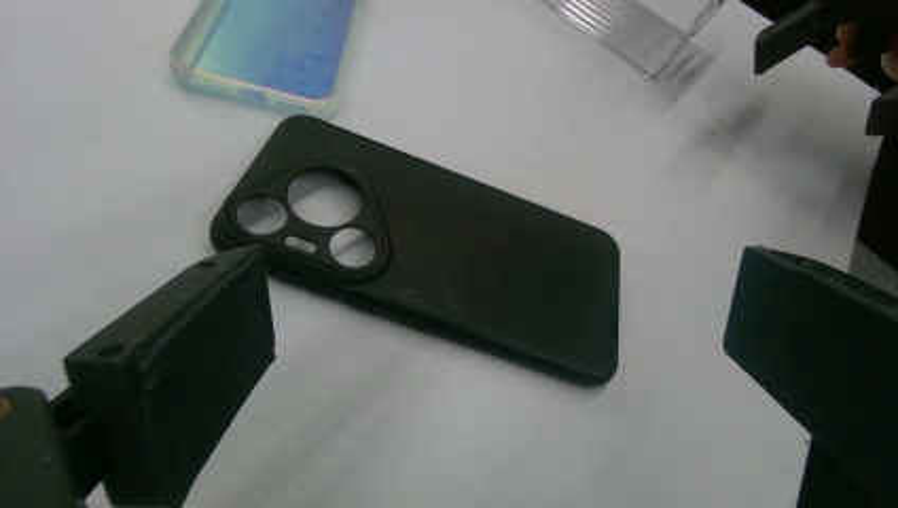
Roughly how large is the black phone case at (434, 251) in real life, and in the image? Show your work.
Physical span: about 16.2 cm
Opposite edges: (244, 176), (617, 323)
Span in pixels = sqrt((617 - 244)^2 + (323 - 176)^2) = 401 px
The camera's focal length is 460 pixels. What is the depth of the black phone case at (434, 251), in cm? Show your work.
Depth = focal length * physical span / span in pixels = 460 * 16.2 / 401 = 18.6 cm
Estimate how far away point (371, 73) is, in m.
0.24
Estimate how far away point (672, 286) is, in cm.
22.7
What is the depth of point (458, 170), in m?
0.23
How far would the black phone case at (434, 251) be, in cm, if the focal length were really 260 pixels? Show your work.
Depth = focal length * physical span / span in pixels = 260 * 16.2 / 401 = 10.5 cm
